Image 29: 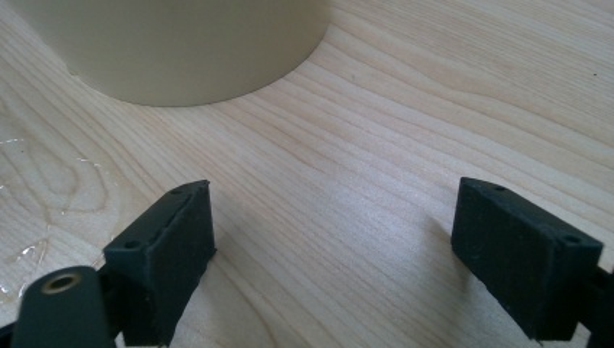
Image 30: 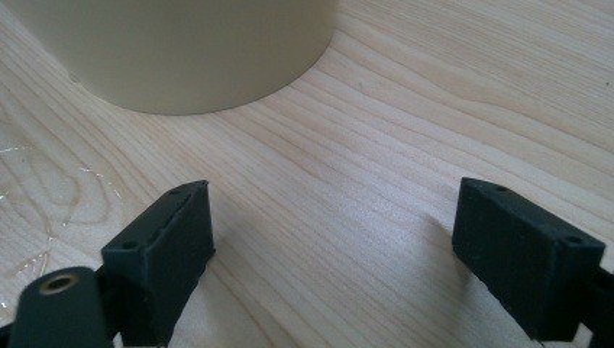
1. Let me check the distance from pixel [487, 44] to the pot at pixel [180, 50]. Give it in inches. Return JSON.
{"value_in": 5.3}
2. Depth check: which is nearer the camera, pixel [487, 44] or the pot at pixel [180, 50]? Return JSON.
{"value": "pot at pixel [180, 50]"}
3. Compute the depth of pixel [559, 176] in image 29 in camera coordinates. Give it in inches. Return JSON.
{"value_in": 4.5}
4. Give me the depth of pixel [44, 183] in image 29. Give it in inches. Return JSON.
{"value_in": 4.4}
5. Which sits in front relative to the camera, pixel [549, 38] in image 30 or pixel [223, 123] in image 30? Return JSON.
{"value": "pixel [223, 123] in image 30"}
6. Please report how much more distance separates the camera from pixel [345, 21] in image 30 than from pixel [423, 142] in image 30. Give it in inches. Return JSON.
{"value_in": 1.4}
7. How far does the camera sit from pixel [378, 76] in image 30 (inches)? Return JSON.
{"value_in": 5.4}
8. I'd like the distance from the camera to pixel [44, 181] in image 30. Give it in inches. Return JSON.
{"value_in": 4.4}
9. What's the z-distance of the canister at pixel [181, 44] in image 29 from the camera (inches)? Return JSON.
{"value_in": 4.0}
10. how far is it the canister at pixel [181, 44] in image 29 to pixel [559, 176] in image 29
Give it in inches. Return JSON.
{"value_in": 5.5}
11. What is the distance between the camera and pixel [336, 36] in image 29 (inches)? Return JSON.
{"value_in": 5.9}
